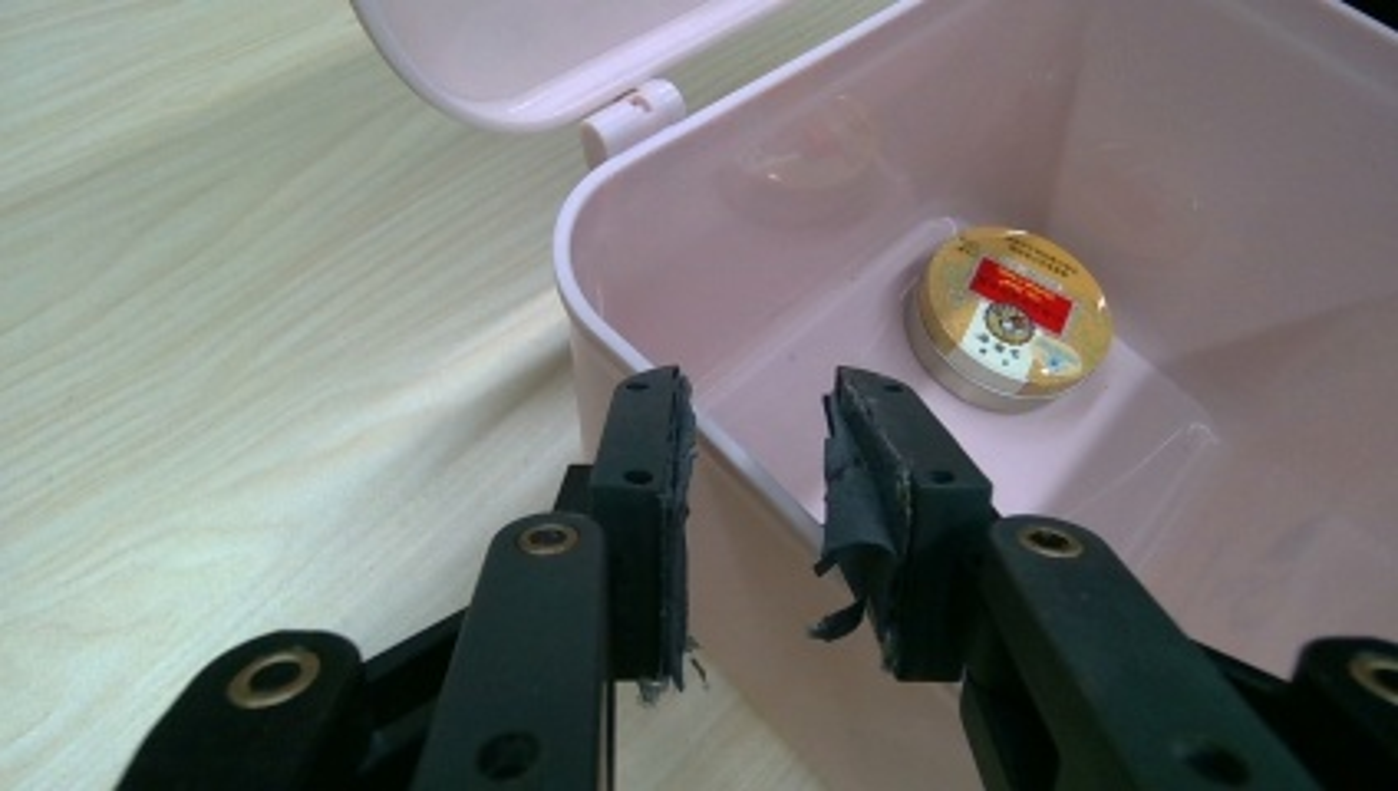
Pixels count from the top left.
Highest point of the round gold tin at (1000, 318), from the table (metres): 0.028
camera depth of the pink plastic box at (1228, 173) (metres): 0.225
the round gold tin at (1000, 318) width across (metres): 0.066
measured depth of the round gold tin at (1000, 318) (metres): 0.254
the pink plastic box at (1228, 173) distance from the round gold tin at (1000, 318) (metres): 0.080
